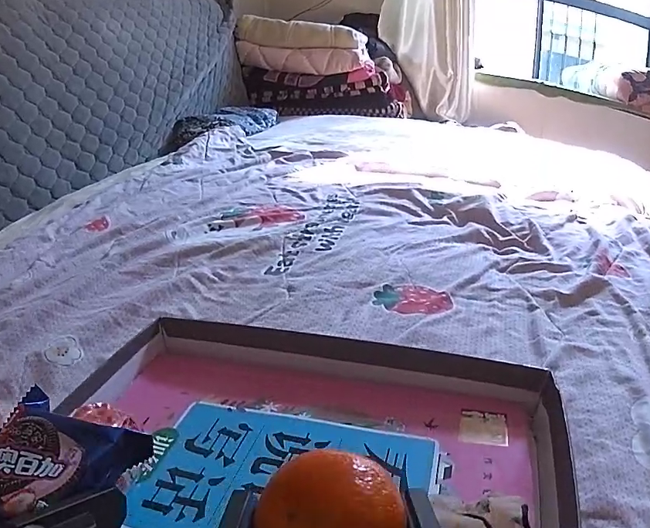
The point at x=49, y=434 appears at a camera distance of 15 centimetres.
The distance between the lens and the point at x=303, y=407 is 30 centimetres.
The camera sees the point at x=566, y=434 at a depth of 23 centimetres.
